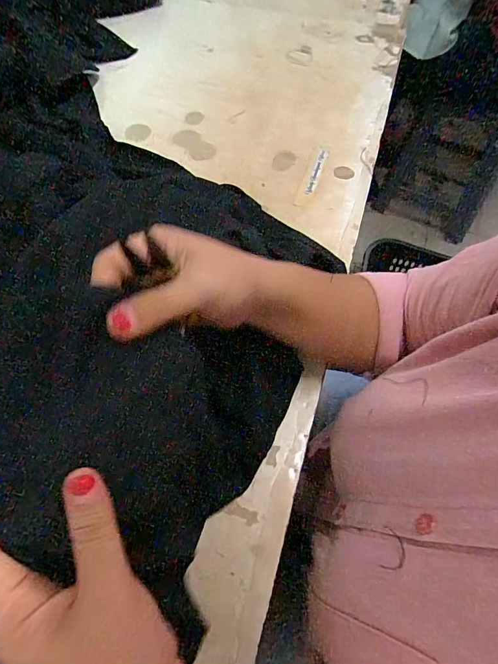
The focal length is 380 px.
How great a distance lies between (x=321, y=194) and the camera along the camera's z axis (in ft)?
1.601

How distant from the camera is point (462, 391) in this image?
22.6 centimetres

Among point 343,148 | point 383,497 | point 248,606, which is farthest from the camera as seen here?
point 343,148

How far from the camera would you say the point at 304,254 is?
427 mm

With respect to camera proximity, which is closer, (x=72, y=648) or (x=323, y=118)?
(x=72, y=648)

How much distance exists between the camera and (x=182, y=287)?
213 millimetres

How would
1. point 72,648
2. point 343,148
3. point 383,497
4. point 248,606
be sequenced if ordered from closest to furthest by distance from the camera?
point 72,648
point 383,497
point 248,606
point 343,148

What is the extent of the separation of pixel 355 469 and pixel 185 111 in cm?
52.6

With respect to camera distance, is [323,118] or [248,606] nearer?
[248,606]

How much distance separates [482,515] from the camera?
0.194 m

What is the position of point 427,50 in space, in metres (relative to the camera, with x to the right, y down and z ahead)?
(0.434, -0.687, 0.933)

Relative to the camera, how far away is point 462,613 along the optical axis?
7.19 inches

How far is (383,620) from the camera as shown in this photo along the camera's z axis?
210mm

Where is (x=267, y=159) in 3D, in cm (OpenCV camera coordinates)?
(2.4, -23.3, 51.6)

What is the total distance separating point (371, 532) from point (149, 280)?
215mm

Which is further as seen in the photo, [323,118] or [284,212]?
[323,118]

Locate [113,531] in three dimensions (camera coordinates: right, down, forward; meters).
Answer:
(-0.062, 0.091, 0.177)

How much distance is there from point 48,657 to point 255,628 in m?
0.173

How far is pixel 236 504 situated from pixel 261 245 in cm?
26.3

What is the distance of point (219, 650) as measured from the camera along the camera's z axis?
10.98 inches

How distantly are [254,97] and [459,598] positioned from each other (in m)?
0.615

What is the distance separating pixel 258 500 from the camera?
0.328 metres

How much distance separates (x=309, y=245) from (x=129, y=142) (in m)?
0.290
